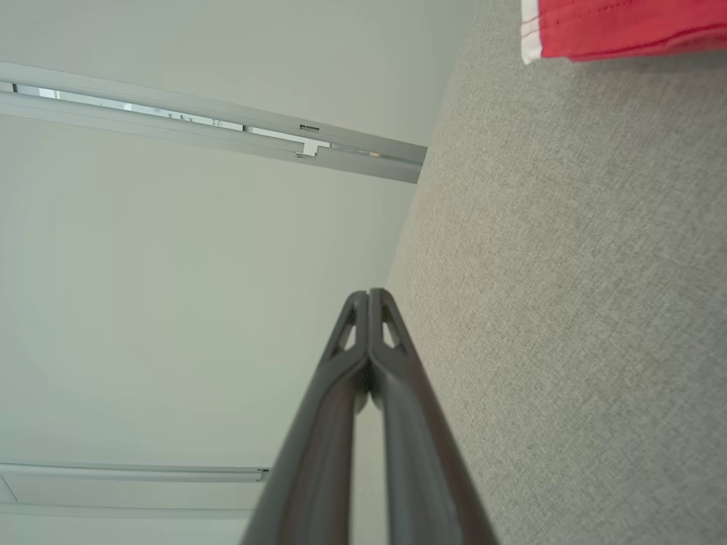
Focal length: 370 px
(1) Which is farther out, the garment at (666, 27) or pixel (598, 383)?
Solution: Pixel (598, 383).
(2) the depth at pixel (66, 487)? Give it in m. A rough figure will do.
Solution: Approx. 1.04 metres.
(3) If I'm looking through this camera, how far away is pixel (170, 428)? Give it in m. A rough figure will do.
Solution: Approx. 0.99 metres.
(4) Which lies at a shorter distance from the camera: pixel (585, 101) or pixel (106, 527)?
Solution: Pixel (585, 101).
